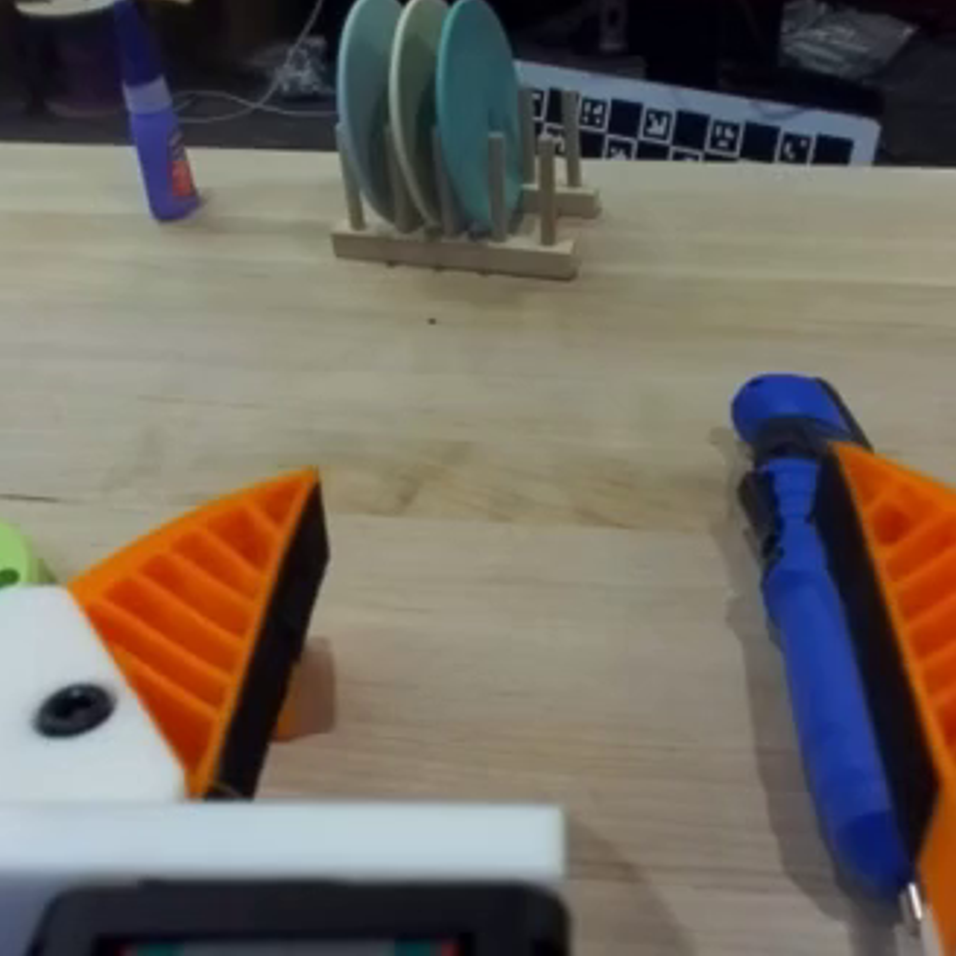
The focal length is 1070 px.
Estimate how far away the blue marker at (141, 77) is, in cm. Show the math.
Physical size ≈ 11.4 cm
Endpoints: (122, 2), (178, 217)
Size in pixels = sqrt((178 - 122)^2 + (217 - 2)^2) = 222 px
Distance from the camera = focal length * physical size / size in pixels = 1070 * 11.4 / 222 = 54.9 cm
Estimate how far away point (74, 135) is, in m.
2.910
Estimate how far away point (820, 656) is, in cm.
31.0
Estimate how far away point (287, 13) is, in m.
3.264
